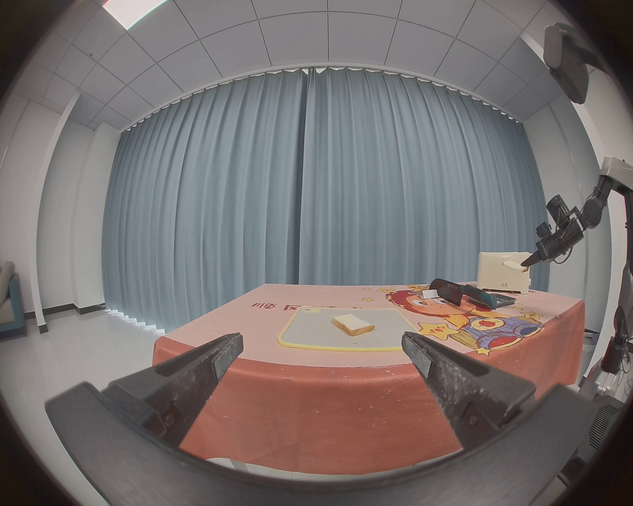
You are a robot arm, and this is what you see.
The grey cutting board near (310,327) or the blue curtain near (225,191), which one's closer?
grey cutting board
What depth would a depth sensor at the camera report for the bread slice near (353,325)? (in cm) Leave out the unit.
29.5
